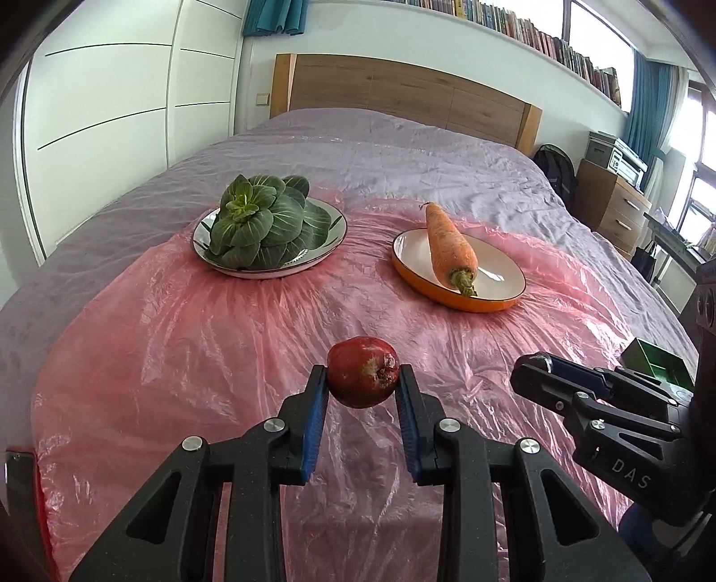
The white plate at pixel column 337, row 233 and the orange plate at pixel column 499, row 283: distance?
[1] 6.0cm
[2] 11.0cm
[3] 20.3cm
[3]

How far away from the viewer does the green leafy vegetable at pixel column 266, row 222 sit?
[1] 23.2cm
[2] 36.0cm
[1]

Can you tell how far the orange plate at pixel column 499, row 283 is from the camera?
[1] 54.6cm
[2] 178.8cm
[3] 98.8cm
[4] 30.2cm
[4]

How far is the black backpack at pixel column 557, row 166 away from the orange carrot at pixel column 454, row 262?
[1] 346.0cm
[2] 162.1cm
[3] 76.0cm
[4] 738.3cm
[2]

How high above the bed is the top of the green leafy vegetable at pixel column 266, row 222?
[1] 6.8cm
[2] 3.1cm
[1]

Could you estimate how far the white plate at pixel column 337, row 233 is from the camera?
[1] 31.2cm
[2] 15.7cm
[1]

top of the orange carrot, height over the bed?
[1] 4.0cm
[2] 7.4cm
[1]

